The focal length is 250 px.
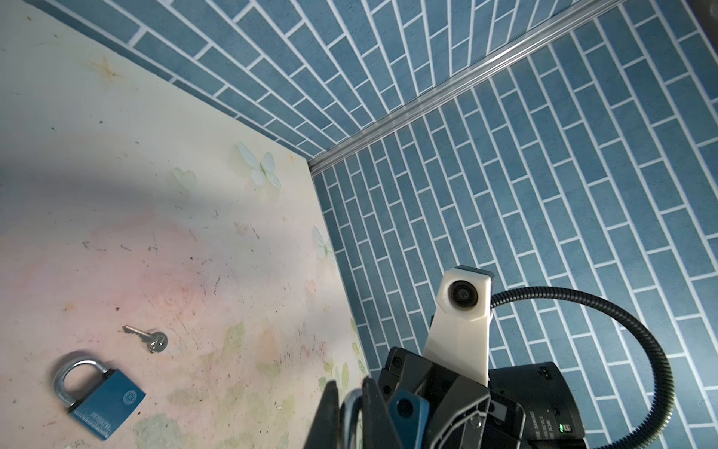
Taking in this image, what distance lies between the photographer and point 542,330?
56.8cm

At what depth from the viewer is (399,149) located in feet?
2.262

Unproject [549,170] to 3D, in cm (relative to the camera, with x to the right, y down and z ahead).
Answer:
(44.4, -15.5, 55.7)

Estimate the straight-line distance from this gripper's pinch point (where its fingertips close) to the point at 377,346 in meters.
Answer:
0.673

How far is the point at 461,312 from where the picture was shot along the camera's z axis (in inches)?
6.85

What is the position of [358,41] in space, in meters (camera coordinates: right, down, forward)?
(0.015, -0.328, 0.433)

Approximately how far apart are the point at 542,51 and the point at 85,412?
901 millimetres

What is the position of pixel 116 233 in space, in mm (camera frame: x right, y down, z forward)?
(-241, -12, 261)

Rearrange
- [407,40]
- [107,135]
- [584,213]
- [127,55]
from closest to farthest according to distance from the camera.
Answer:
[107,135] → [127,55] → [407,40] → [584,213]

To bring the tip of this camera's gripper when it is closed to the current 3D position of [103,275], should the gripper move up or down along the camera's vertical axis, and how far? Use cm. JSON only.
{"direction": "up", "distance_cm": 2.5}

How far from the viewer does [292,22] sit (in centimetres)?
36.5

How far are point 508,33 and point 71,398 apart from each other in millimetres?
846

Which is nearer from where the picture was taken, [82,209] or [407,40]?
[82,209]

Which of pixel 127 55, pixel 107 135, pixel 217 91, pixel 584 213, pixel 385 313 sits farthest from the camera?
pixel 385 313

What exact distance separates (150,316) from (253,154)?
0.342m

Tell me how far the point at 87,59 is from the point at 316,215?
0.455 metres

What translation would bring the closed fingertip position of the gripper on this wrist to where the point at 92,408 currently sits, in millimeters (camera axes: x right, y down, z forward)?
(-205, 70, 106)

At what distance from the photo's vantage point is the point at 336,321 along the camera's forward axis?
0.590 metres

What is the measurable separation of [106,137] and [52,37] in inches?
4.12

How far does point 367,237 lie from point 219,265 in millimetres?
443

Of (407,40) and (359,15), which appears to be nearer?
(359,15)

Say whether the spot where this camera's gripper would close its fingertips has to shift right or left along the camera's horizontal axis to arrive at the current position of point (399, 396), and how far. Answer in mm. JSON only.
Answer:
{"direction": "right", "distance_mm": 29}

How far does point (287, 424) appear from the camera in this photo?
37.8 centimetres

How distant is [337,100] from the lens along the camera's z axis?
56.0 cm

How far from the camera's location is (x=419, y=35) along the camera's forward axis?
0.463m

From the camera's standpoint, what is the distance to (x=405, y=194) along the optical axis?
2.246ft
